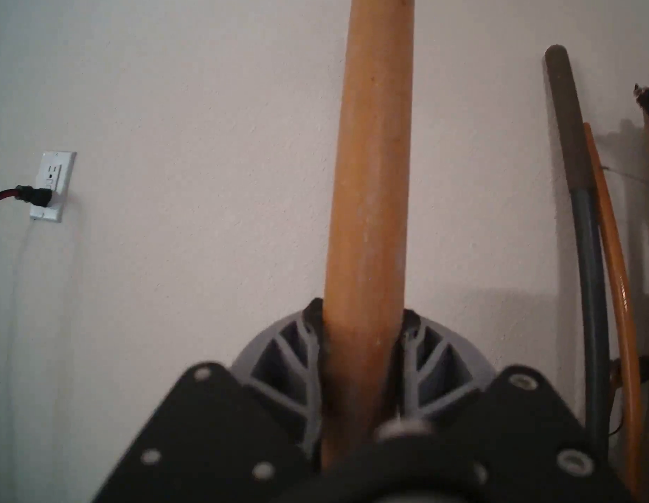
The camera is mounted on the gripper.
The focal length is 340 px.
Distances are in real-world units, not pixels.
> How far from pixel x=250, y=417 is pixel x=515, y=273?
Roughly 0.459 m in a straight line.
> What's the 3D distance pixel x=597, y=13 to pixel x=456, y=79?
About 0.323 m, straight-line.
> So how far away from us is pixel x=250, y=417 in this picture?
About 0.072 m.
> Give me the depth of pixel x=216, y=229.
I'd estimate 0.479 m.
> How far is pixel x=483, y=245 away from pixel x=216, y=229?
Around 0.369 m, point to point.
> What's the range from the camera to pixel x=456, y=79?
I'd say 0.464 m.
